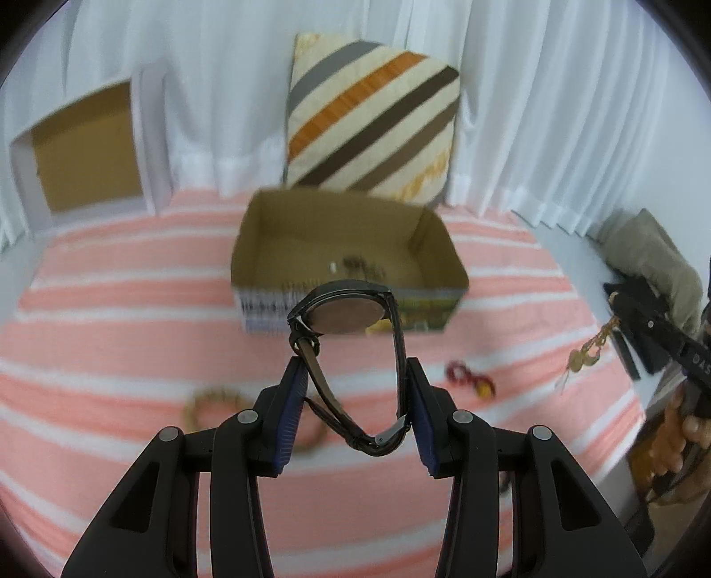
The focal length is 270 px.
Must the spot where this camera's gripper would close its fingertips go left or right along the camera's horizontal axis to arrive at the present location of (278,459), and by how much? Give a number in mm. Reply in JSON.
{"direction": "left", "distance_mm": 21}

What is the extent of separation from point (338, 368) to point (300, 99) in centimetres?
49.1

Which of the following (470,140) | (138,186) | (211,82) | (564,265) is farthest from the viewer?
(564,265)

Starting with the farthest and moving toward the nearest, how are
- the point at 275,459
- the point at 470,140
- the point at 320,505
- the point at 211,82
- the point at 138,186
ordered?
the point at 470,140 > the point at 138,186 > the point at 211,82 > the point at 320,505 > the point at 275,459

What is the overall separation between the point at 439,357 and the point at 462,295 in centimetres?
8.9

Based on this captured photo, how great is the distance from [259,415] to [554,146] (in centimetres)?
97.6

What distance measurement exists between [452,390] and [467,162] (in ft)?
1.89

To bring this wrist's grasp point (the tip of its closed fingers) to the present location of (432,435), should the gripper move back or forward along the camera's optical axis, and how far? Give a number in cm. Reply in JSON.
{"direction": "back", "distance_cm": 5.9}

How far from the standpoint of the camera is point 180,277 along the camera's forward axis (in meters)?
0.36

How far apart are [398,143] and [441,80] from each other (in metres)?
0.21

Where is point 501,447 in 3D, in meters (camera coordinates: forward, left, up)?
(0.064, -0.045, -0.046)

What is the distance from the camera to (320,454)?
0.24m

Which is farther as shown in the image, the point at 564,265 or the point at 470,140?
the point at 564,265

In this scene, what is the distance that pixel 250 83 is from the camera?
1.238 ft

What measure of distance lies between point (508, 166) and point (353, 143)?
0.47 m

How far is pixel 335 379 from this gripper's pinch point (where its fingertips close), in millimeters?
183

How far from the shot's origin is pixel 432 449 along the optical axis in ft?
0.23

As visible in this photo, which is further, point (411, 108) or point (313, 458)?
point (411, 108)

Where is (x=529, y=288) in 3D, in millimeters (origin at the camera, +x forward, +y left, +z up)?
(505, -382, 12)

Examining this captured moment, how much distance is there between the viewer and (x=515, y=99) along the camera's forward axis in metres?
0.44

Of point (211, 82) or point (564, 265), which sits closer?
point (211, 82)

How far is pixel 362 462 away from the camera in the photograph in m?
0.24

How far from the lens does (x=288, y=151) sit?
51.0cm

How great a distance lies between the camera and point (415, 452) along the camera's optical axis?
0.830 feet

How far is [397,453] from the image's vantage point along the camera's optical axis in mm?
250

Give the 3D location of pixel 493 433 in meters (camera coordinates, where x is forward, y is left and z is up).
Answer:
(0.066, -0.041, -0.041)

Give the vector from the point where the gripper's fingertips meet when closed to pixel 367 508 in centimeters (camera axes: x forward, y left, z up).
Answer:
(7.3, -1.4, -17.1)
